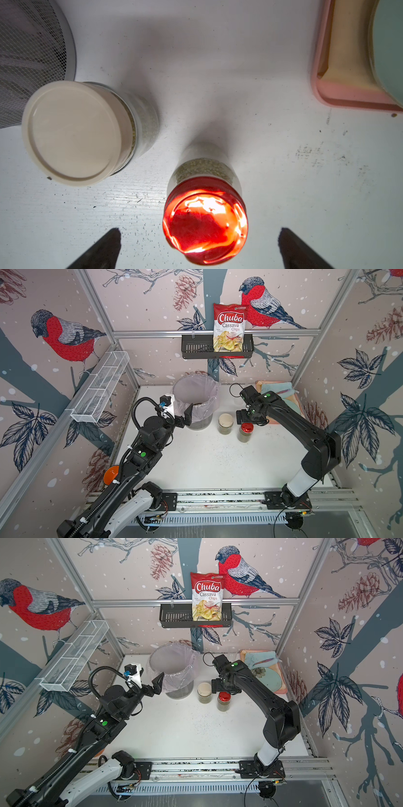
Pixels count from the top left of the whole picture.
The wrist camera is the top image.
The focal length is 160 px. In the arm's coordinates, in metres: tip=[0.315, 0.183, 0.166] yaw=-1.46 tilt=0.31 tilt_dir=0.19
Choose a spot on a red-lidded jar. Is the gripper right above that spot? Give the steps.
Red-lidded jar: pixel (206, 221)
Where the gripper would land: (200, 216)
Error right in the image: about 0.005 m
Error up in the image: about -0.004 m
Image right, in the arm's axes = (cos(yaw), sin(yaw)) = (cos(-1.46), sin(-1.46)) = (0.111, -0.994)
Image up, in the arm's axes = (-sin(yaw), cos(yaw)) = (0.994, 0.111)
Move = error right * image right + error up * image up = 0.005 * (0.111, -0.994) + (-0.004) * (0.994, 0.111) = (-0.003, -0.005) m
Target = tip + move = (0.315, 0.183) + (-0.003, -0.005) = (0.312, 0.178) m
Distance to move = sqrt((-0.003)^2 + (-0.005)^2) = 0.006 m
Lined up (within 0.02 m)? 0.006 < 0.02, so yes
